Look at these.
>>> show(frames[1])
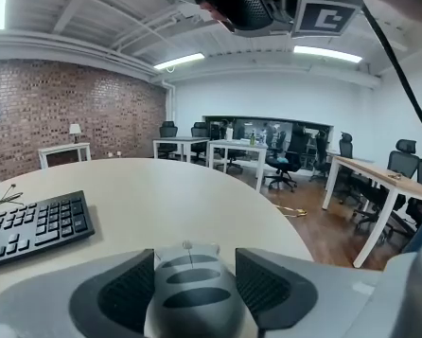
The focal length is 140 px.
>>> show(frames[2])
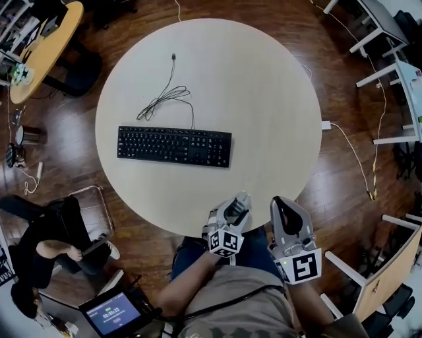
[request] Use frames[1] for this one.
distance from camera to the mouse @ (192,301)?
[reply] 0.06 metres
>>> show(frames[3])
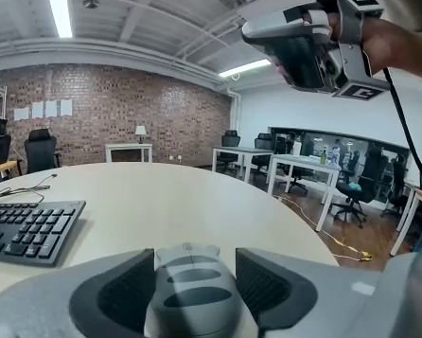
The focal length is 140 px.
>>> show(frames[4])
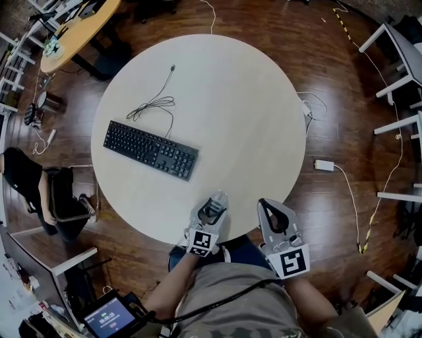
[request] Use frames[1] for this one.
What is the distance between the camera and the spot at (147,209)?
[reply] 0.23 metres
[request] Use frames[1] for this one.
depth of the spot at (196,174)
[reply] 0.45 metres
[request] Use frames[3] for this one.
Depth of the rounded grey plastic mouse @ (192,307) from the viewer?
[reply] 0.05 metres
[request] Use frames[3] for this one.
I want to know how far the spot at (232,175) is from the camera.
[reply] 3.63 metres
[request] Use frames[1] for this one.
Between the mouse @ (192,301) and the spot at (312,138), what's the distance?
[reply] 4.26 metres
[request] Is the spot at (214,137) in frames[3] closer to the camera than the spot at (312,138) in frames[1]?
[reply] Nope
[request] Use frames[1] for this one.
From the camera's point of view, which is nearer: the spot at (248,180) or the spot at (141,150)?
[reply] The spot at (248,180)
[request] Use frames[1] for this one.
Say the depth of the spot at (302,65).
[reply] 2.46 metres
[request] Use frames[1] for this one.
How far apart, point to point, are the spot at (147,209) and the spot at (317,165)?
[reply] 3.85 metres
